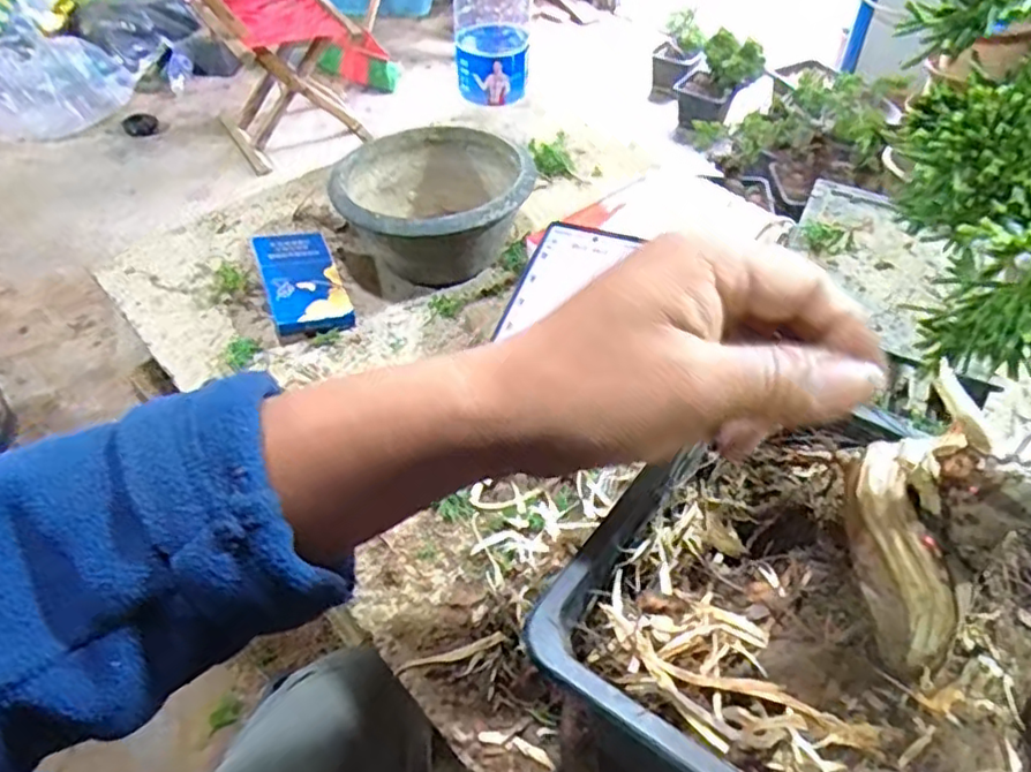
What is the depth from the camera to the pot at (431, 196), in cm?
56.7
